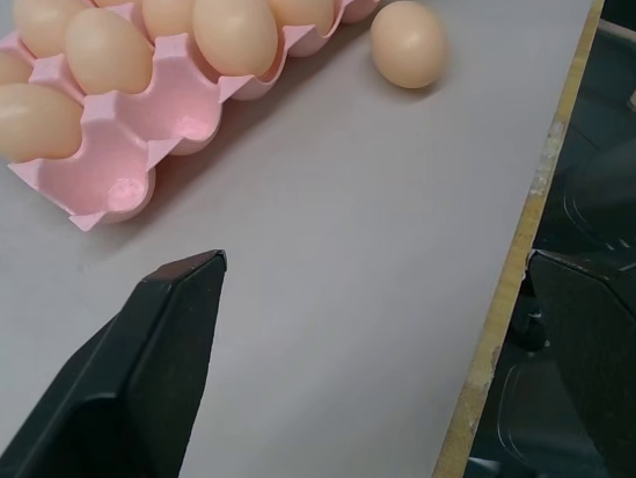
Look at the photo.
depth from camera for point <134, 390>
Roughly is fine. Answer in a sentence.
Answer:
Point <134, 390> is at a depth of 6 cm.
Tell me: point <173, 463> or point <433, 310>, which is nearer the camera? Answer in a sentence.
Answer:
Out of point <173, 463> and point <433, 310>, closest to the camera is point <173, 463>.
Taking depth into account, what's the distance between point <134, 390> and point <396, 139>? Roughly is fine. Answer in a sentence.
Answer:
Point <134, 390> and point <396, 139> are 19 cm apart.
